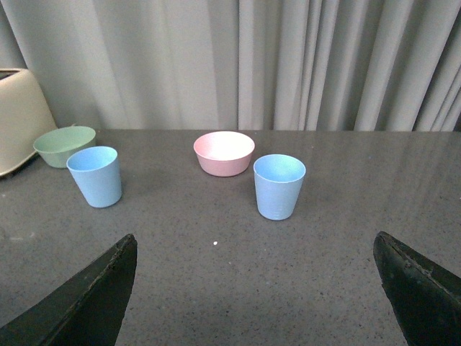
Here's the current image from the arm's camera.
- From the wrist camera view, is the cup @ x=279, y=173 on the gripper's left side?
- no
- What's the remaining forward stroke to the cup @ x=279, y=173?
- 32.9cm
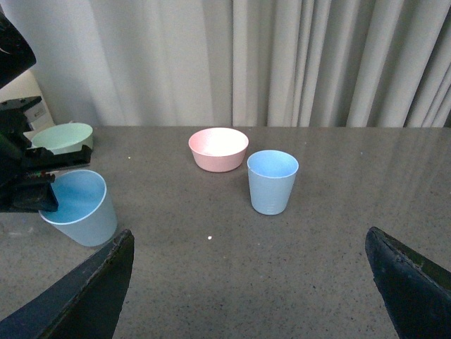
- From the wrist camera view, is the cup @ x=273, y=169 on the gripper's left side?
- no
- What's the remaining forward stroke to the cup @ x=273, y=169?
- 32.8cm
